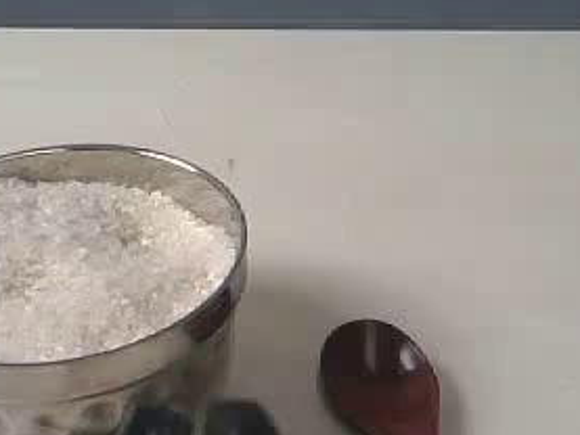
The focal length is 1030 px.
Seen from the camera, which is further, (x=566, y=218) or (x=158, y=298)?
(x=566, y=218)

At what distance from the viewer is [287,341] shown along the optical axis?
0.422 m

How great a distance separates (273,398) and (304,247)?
10.1cm

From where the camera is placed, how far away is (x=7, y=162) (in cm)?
41.4

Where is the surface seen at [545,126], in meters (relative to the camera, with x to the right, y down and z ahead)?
(0.138, -0.050, 0.575)

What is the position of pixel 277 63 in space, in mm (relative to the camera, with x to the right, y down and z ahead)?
(-8, -97, 646)

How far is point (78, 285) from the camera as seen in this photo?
14.02 inches

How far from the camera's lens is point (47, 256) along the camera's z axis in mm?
372

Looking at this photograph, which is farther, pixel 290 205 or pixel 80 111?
pixel 80 111

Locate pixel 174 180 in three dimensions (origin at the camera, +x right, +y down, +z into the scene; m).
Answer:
(-0.046, -0.015, 0.409)

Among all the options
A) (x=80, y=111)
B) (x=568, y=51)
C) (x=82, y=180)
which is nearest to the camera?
(x=82, y=180)

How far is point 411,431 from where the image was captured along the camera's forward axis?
0.366 m

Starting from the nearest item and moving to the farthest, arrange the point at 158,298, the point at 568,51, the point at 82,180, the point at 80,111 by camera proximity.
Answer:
the point at 158,298 → the point at 82,180 → the point at 80,111 → the point at 568,51

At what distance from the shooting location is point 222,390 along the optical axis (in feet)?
1.306

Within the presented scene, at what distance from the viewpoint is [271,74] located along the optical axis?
2.081ft

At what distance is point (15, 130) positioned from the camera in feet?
1.889

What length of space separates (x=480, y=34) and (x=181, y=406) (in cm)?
39.1

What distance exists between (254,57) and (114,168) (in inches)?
9.94

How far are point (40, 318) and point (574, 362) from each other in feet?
0.680

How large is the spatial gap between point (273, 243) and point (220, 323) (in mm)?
134

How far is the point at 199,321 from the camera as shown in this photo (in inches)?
13.28

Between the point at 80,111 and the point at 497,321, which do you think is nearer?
the point at 497,321

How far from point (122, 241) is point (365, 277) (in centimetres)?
12.3
